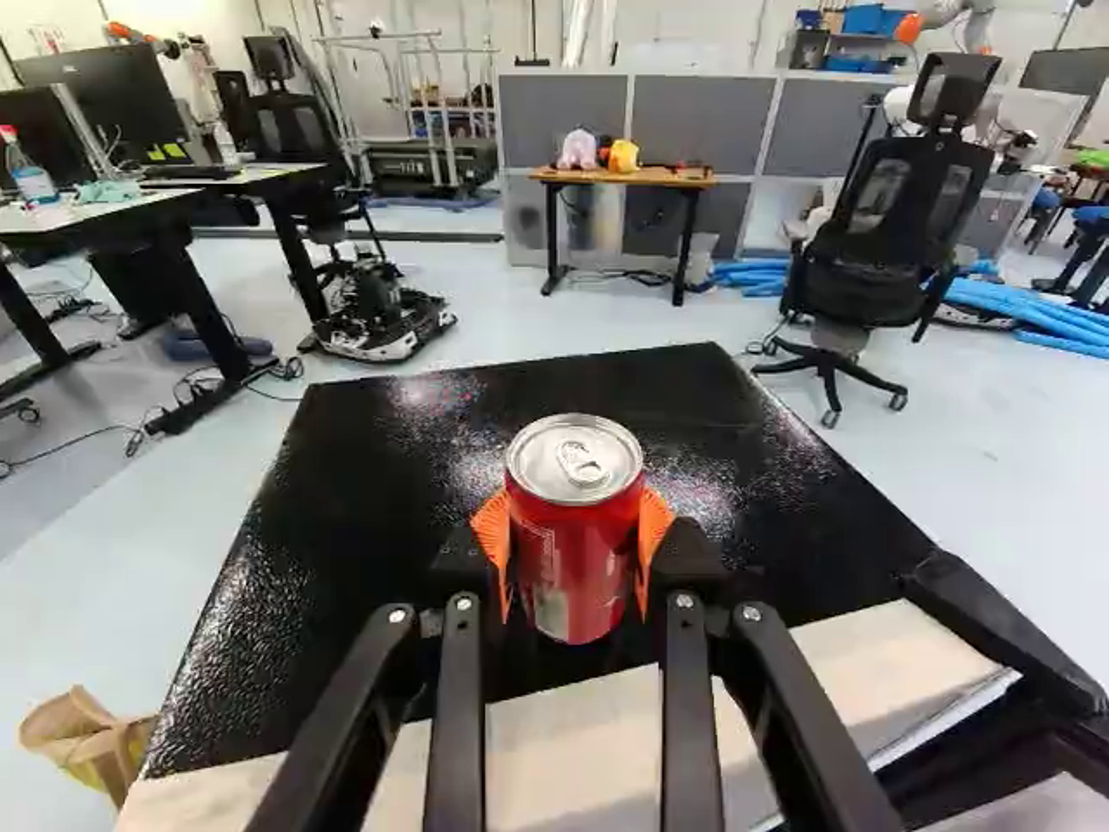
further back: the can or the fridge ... the fridge
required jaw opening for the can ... 0.049 m
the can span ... 0.110 m
